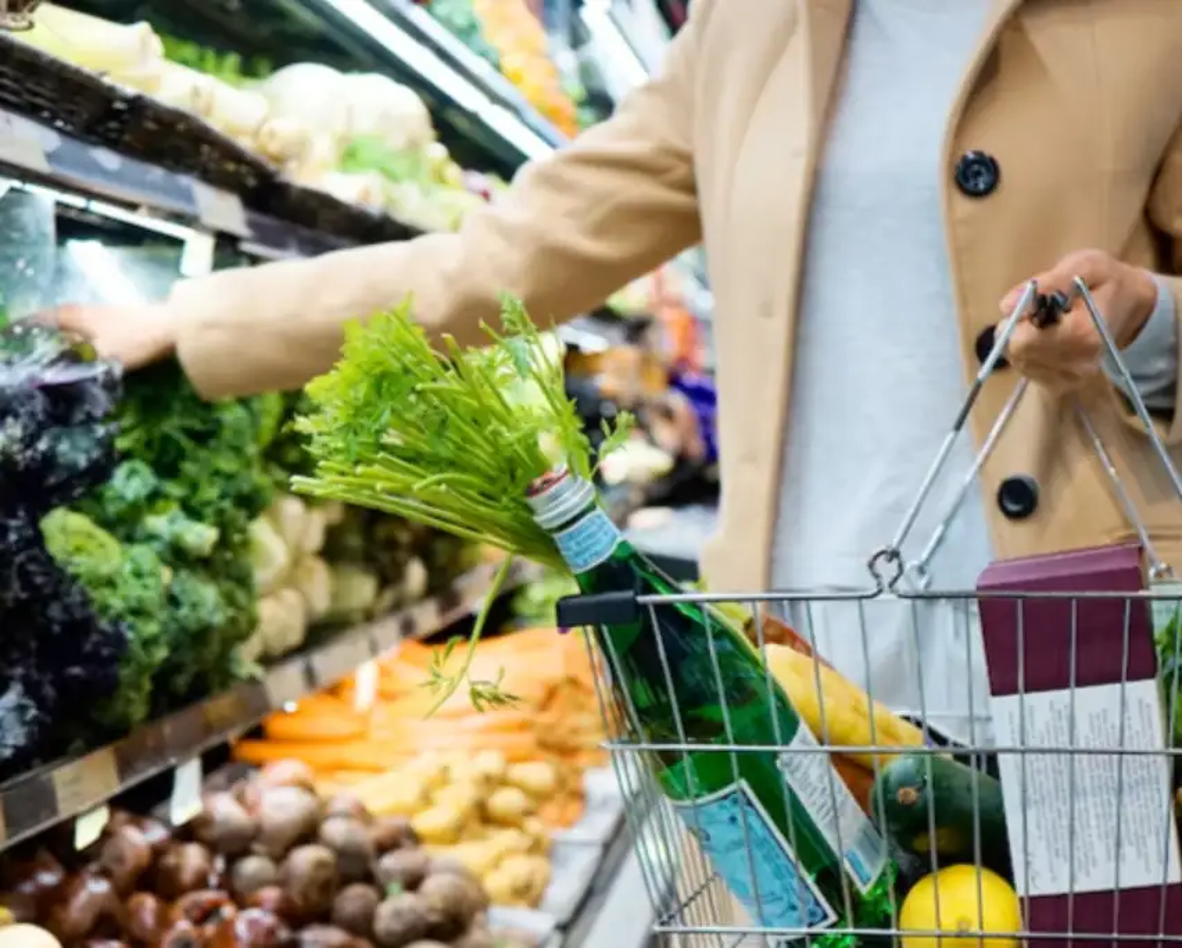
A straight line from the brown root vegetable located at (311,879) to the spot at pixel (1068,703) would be 1.05 m long.
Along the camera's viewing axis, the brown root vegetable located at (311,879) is 2.27 m out.
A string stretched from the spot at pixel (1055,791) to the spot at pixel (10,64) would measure 1.05 m.
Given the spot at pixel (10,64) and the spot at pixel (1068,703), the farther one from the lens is the spot at pixel (10,64).
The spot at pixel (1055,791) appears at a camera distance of 1.44 m.
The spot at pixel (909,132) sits 1.96 m from the camera.
